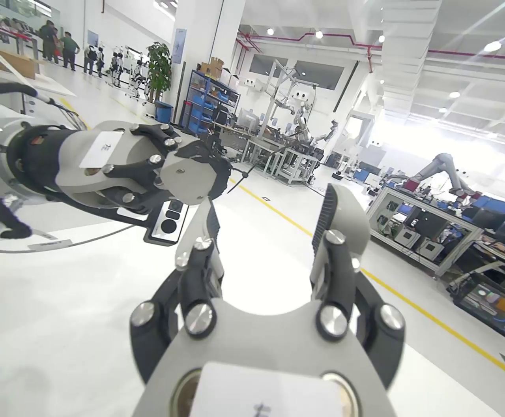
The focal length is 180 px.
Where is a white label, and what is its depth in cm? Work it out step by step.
Pixel: (105, 142)
Edges: (90, 168), (112, 131)
Span in the image = sqrt((112 - 90)**2 + (168 - 131)**2) = 43 px
Real span ~ 3.7 cm
Depth = focal length * real span / span in the image = 180 * 3.7 / 43 = 15.5 cm
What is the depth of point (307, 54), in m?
6.056
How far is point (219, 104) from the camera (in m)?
4.531
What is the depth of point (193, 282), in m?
0.070
